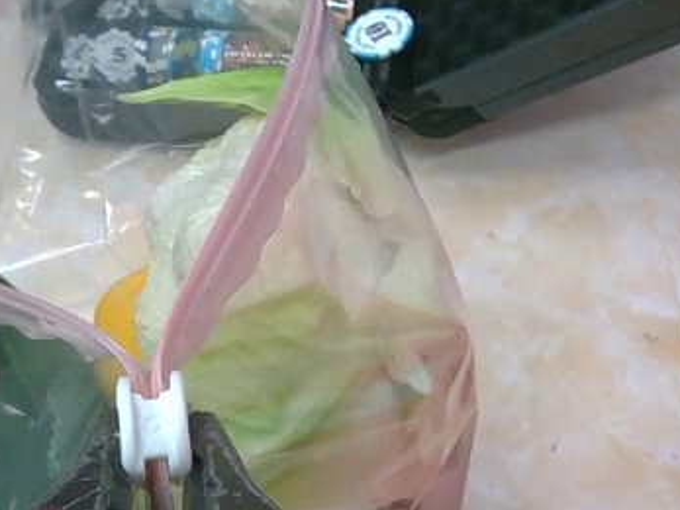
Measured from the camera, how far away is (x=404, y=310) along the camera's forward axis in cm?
21.2

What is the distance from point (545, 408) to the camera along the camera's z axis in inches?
18.18

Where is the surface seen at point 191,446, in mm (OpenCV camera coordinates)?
(-21, 28, 120)

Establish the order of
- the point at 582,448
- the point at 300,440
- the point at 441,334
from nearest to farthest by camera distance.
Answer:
the point at 300,440 → the point at 441,334 → the point at 582,448

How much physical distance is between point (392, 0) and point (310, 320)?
0.391 metres

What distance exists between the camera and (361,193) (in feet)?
0.705

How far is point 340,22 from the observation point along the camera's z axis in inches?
20.84

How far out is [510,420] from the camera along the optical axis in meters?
0.457

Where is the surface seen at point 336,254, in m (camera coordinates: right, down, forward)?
(-0.002, 0.000, 0.200)

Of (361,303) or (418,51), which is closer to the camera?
(361,303)

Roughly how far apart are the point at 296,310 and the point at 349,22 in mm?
378

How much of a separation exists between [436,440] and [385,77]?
32.9 cm

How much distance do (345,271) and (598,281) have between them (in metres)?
0.334

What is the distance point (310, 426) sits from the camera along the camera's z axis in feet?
0.617

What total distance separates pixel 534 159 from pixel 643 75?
100 mm

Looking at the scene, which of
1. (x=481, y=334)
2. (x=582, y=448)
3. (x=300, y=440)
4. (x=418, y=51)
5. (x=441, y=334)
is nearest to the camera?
(x=300, y=440)

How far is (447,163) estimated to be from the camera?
1.799ft

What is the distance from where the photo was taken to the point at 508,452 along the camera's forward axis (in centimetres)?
44.8

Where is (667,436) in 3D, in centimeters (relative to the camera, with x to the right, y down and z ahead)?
(16.2, 9.2, 45.6)

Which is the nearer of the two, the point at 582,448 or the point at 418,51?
the point at 582,448

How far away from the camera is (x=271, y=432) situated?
183 mm

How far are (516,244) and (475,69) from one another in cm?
11.0
